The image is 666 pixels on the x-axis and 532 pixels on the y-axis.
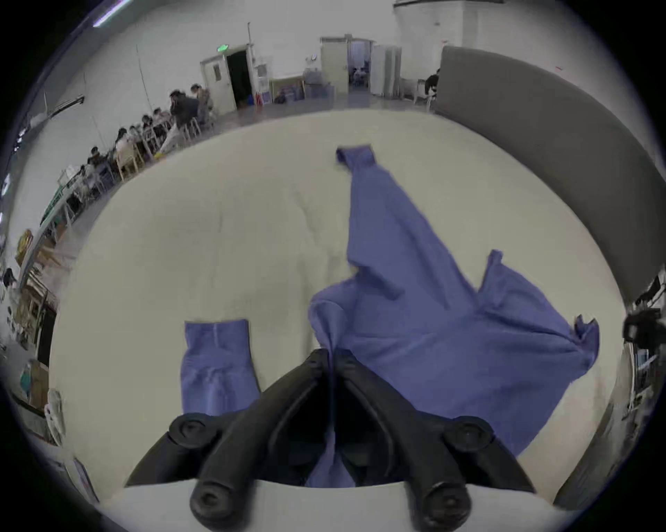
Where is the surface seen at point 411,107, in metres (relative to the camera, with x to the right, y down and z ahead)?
(2.029, -4.115, 3.732)

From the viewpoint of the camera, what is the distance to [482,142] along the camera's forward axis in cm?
60.7

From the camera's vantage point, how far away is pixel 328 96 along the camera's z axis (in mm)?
4292

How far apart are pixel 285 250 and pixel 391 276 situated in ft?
0.47

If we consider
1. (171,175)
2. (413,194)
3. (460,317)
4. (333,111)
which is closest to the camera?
(460,317)

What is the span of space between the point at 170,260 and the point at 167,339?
0.14 m

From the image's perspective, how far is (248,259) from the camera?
259mm

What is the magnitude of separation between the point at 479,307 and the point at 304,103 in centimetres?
584.4

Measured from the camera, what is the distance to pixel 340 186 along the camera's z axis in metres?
0.35

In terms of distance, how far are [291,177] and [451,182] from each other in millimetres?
356

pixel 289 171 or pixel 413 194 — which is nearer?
pixel 413 194

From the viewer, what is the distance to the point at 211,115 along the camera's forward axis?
3503mm

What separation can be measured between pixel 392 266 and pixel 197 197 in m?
0.45

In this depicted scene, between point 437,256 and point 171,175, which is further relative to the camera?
point 171,175

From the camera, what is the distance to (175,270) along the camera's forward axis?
254mm

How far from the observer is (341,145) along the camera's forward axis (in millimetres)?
478

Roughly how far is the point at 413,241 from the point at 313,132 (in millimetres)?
570

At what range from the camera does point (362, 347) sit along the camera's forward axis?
0.17m

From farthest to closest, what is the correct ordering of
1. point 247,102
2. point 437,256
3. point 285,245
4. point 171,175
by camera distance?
point 247,102 > point 171,175 > point 285,245 > point 437,256

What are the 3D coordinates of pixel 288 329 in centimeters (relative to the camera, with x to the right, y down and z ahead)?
(-4.9, 6.8, 20.2)

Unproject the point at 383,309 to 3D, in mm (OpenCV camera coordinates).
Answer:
(51, 43, 193)

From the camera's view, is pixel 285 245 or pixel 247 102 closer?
pixel 285 245

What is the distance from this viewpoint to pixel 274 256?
0.26m
